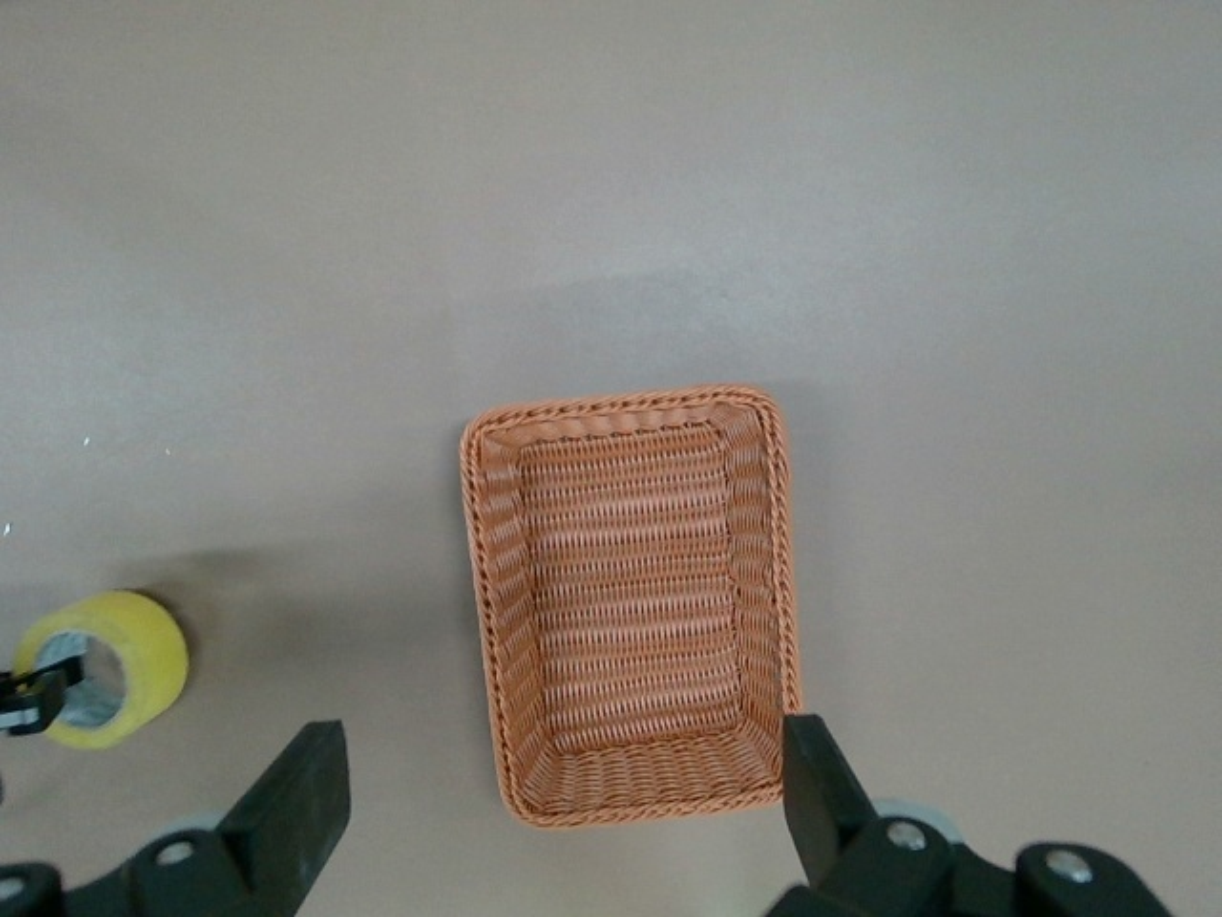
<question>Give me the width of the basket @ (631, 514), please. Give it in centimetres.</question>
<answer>24.3 centimetres</answer>
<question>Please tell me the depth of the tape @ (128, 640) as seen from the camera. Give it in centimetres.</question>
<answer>54.9 centimetres</answer>
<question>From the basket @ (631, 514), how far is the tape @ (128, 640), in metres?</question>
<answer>0.395 metres</answer>
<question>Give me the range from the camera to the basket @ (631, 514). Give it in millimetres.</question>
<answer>621 millimetres</answer>
